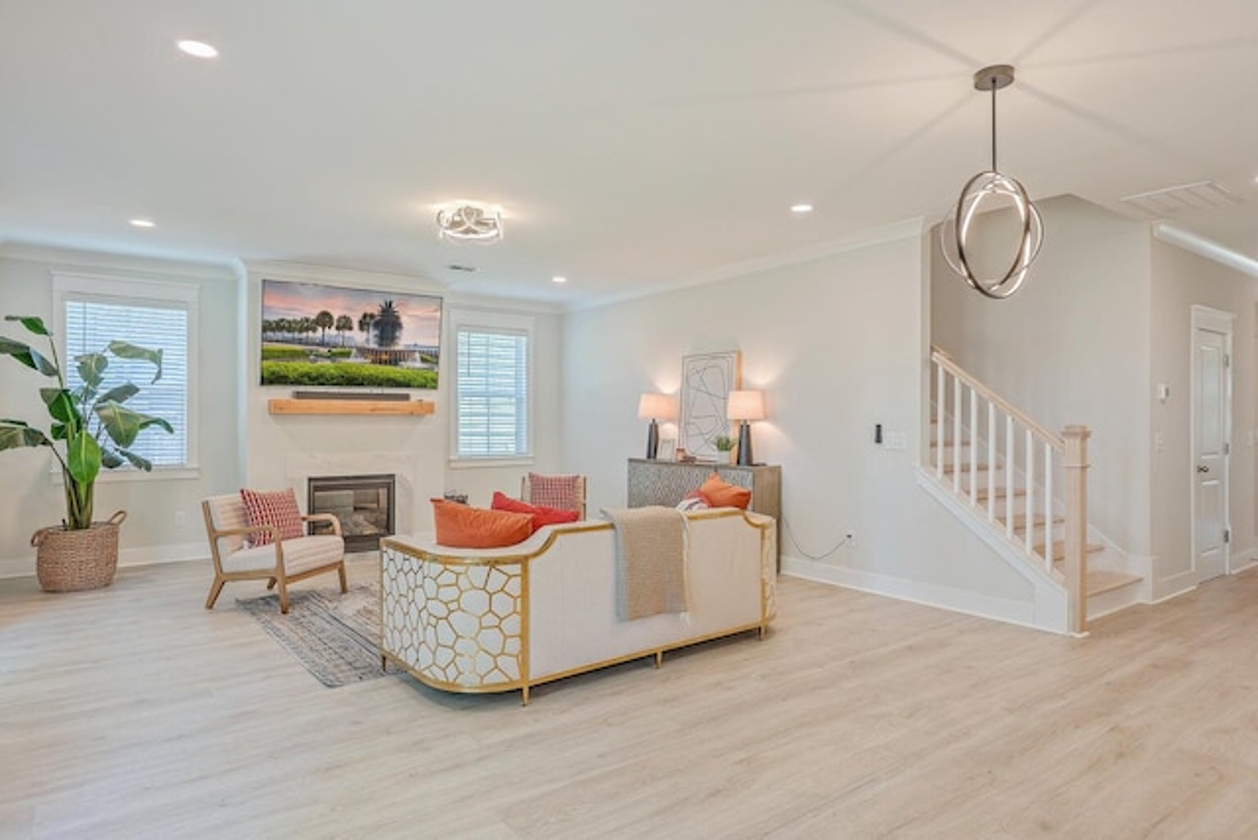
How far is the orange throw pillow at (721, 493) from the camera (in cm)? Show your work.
Edge pixels: (701, 484), (748, 507)
True size ≈ 30.5 cm
Apparent size = √((748 − 701)² + (507 − 484)²) = 52 px
Focal length ≈ 750 px
Distance from the camera = focal length × true size ÷ apparent size = 750 × 30.5 ÷ 52 = 439.9 cm
